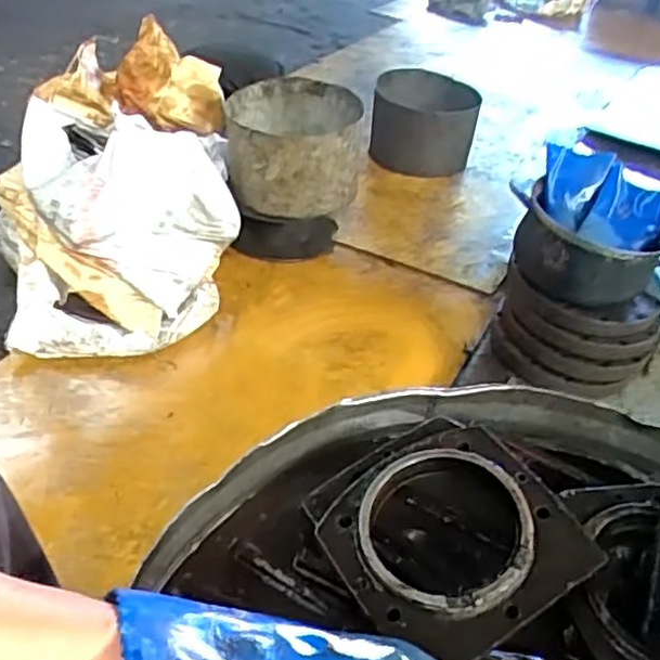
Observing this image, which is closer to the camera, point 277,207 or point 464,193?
point 277,207

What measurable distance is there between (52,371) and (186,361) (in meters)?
0.23

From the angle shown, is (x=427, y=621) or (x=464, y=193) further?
(x=464, y=193)

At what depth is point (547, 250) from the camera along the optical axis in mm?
1081

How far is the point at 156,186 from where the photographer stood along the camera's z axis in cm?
133.8

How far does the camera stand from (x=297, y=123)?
1593mm

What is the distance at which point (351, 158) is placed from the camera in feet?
4.67

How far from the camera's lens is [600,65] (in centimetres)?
246.6

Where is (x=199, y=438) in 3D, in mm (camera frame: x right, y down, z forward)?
(-207, 172, 1130)

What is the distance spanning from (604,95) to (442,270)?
1.21m

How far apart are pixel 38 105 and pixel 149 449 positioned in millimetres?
675

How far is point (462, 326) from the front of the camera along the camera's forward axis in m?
1.35

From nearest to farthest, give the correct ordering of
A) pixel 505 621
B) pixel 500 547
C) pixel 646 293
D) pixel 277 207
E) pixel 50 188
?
pixel 505 621
pixel 500 547
pixel 646 293
pixel 50 188
pixel 277 207

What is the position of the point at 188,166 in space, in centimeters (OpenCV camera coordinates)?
(-27.8, -32.1, 139.8)

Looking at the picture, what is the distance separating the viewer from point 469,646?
463 mm

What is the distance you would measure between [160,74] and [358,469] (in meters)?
1.19

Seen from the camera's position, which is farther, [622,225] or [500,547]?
[622,225]

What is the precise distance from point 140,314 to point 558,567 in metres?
0.98

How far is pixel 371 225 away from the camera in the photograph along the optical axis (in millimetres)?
1635

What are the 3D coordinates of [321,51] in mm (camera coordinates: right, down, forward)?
(-32, -1005, 2592)

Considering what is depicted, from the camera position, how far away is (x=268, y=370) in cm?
125.4

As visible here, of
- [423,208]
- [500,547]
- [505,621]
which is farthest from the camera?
[423,208]

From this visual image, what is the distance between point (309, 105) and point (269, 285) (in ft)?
1.37
